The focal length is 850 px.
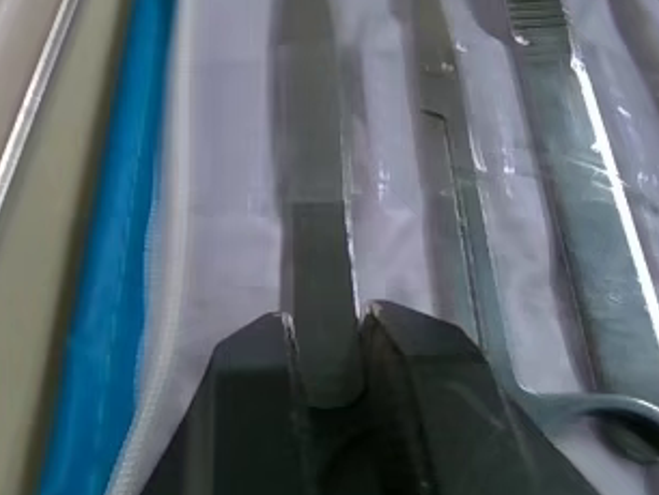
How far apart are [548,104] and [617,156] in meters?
0.013

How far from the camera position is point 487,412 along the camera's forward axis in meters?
0.072

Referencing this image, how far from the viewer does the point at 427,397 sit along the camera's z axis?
7.3cm

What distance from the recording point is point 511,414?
0.240ft

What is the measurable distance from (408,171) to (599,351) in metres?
0.036

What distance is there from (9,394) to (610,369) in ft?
0.250

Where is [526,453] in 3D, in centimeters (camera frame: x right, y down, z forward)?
(1.5, 1.6, 6.9)

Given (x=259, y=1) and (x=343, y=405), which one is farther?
(x=259, y=1)

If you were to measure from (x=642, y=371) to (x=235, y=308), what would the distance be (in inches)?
1.95

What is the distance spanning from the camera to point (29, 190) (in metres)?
0.135

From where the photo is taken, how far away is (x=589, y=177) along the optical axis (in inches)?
4.84

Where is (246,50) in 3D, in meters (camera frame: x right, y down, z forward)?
(-0.014, -0.033, 0.142)

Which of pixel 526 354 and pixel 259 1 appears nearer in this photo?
pixel 526 354

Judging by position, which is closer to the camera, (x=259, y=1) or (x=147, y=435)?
(x=147, y=435)

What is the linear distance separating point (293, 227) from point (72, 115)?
0.055m

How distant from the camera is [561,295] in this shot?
0.366 feet

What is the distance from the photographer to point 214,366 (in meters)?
0.079

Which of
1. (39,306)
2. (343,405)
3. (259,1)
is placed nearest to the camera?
(343,405)

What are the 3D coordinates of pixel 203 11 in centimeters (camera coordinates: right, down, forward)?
(-2.2, -4.1, 14.8)

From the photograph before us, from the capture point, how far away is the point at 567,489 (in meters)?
0.067

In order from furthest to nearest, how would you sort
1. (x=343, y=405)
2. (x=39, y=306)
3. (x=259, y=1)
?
1. (x=259, y=1)
2. (x=39, y=306)
3. (x=343, y=405)

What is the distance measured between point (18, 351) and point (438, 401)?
6.7 centimetres

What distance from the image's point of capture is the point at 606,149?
0.416ft
